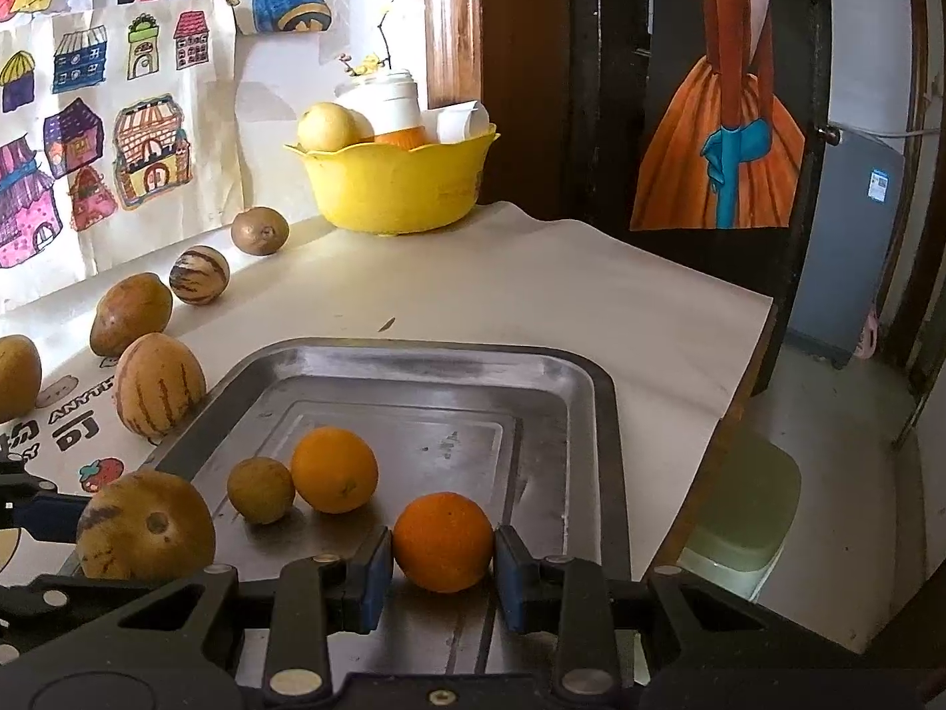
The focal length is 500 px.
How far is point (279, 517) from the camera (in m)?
0.186
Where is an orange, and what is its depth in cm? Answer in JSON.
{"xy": [442, 541], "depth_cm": 14.0}
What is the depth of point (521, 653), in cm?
14.2
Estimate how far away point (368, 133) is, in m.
0.399
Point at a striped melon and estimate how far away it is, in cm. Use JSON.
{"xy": [158, 384], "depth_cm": 21.7}
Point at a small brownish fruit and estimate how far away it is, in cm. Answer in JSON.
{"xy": [259, 490], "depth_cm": 18.1}
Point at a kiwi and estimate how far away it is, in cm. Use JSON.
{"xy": [259, 229], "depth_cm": 42.8}
